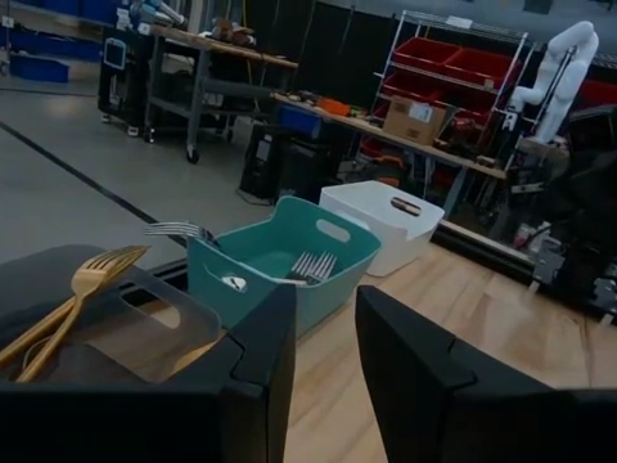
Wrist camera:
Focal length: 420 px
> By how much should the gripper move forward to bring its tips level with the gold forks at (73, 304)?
about 13.0 cm
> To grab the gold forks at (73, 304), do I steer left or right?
left
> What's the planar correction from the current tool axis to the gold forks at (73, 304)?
14.8 cm left and 7.3 cm down
